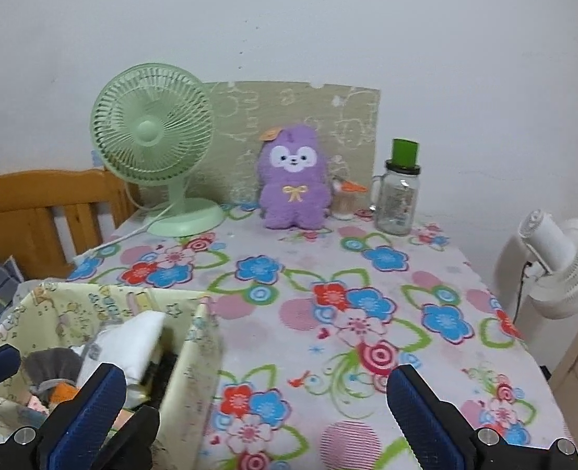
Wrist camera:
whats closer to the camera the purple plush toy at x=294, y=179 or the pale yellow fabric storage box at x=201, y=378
The pale yellow fabric storage box

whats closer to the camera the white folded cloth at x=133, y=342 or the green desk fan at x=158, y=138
The white folded cloth

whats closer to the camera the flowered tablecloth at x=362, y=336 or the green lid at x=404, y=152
The flowered tablecloth

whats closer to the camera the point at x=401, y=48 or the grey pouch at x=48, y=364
The grey pouch at x=48, y=364

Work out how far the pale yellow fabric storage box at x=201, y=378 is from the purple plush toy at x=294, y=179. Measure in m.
About 0.446 meters

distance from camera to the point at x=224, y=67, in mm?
About 618 millimeters

